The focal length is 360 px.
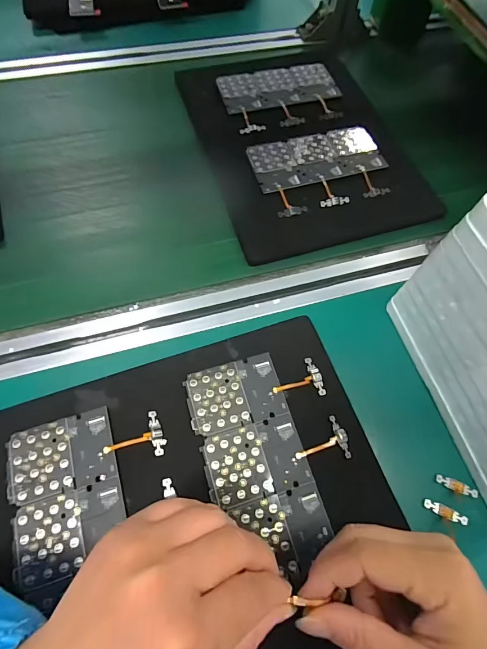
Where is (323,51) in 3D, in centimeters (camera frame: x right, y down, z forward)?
(12.6, -42.9, 56.6)

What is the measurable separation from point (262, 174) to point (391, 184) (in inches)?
6.26

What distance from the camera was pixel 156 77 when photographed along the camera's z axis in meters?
0.527

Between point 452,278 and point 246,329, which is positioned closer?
point 452,278

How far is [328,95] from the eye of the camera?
0.510 m

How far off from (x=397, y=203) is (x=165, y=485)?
1.294 feet

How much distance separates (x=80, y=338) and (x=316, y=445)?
242mm

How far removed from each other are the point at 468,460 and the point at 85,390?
33.8cm

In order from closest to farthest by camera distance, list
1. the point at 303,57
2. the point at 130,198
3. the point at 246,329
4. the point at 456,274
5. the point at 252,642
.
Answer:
the point at 252,642
the point at 456,274
the point at 246,329
the point at 130,198
the point at 303,57

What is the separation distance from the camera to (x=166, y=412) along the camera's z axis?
30.0cm

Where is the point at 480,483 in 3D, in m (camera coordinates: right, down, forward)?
(0.203, 0.136, 0.309)

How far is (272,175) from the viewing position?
438 mm

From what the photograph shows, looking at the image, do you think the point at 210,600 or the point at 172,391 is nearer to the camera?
the point at 210,600

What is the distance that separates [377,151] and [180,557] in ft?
1.593

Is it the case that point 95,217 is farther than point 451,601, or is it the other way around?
point 95,217

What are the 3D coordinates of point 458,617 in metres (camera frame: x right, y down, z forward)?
(0.098, 0.133, 0.164)

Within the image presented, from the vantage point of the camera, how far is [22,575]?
0.250m

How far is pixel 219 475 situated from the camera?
11.04 inches

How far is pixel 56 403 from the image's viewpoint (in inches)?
11.83

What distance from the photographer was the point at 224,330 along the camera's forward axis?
1.169 feet

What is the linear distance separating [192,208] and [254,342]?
7.78 inches

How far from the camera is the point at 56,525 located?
0.263 m

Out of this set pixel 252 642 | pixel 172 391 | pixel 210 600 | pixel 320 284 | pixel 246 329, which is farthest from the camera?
pixel 320 284
